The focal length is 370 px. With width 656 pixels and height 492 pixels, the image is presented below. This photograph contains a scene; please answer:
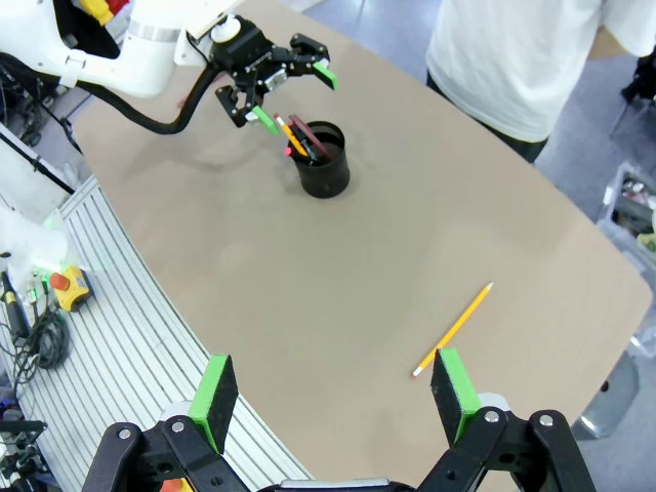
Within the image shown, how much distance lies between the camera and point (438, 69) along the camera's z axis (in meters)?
0.748

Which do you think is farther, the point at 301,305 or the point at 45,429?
the point at 45,429

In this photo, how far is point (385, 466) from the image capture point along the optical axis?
0.460 m

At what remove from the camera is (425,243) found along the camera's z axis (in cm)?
55.3

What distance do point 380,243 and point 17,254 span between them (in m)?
0.802

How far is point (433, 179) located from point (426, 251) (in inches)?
4.90

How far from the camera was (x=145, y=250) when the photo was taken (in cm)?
60.9

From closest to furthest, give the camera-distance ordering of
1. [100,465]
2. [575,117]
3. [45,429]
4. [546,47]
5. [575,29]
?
[100,465], [575,29], [546,47], [45,429], [575,117]

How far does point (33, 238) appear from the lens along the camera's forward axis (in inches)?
26.69

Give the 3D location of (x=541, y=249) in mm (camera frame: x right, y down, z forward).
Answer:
(339, -7, 526)

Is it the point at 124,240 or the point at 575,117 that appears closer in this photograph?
the point at 124,240

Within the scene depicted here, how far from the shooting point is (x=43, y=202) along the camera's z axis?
1102 mm

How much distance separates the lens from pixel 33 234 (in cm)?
68.0

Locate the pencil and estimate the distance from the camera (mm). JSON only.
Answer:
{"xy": [453, 330], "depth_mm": 503}

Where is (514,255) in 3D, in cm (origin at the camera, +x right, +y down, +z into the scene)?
(28.8, 0.2, 52.9)

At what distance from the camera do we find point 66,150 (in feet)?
6.307

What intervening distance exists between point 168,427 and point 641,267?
186.3 cm

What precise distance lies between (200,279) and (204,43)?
14.20 inches

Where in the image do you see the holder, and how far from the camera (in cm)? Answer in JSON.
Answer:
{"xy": [325, 163], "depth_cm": 55.6}
